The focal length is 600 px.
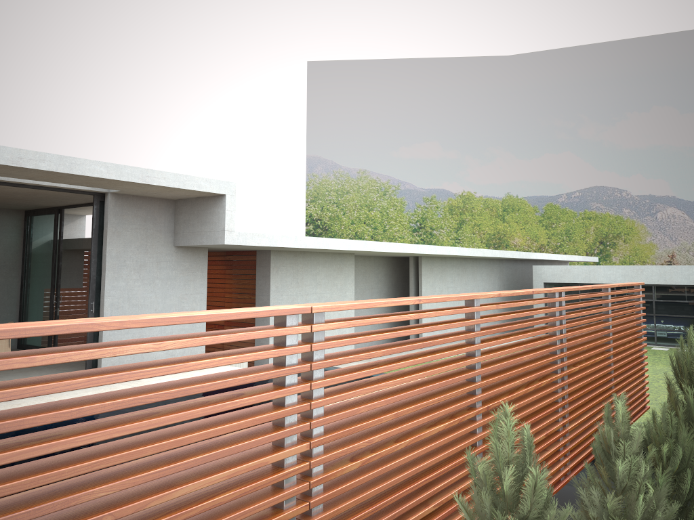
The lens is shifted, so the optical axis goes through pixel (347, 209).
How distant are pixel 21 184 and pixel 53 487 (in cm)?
912

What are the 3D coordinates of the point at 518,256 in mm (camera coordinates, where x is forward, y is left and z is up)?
(22330, -6406, -1760)

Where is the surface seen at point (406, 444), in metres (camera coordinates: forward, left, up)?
(3.30, -0.33, -1.29)

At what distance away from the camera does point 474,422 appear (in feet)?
13.3

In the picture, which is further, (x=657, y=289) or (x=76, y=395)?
(x=657, y=289)

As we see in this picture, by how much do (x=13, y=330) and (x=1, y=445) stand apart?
35cm

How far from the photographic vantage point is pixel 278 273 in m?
14.2

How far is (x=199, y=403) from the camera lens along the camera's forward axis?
7.45ft

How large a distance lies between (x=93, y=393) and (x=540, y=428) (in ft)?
23.0

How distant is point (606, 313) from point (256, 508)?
5796mm

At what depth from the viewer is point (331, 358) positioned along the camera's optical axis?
2865 mm

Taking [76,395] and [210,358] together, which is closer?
[210,358]

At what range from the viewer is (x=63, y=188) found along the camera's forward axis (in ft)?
33.8

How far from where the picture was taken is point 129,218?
36.4ft

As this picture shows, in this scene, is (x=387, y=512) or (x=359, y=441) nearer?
(x=359, y=441)

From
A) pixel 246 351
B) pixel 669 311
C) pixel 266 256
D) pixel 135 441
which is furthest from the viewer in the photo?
pixel 669 311

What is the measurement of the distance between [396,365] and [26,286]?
1327cm

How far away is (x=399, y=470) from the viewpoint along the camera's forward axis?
10.9 feet

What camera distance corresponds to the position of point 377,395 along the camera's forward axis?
325cm

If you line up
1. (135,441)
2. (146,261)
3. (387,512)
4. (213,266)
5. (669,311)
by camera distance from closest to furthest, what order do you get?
1. (135,441)
2. (387,512)
3. (146,261)
4. (213,266)
5. (669,311)

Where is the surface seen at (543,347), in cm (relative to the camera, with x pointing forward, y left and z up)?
(535, -175, -123)

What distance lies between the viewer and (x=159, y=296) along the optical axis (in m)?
11.5

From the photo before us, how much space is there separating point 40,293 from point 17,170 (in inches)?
241
